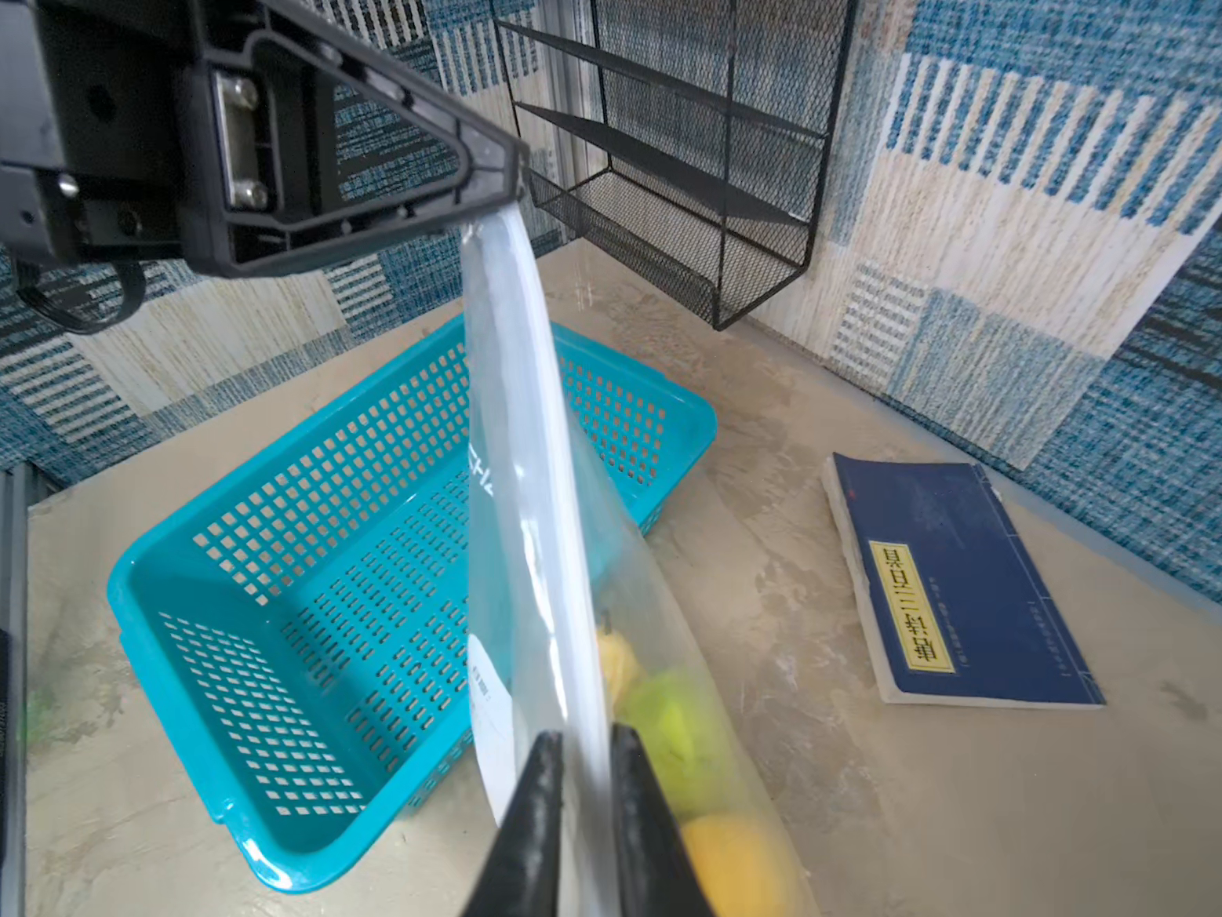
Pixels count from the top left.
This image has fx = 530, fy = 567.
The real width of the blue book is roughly 13.7 cm.
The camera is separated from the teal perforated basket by 42.5 cm.
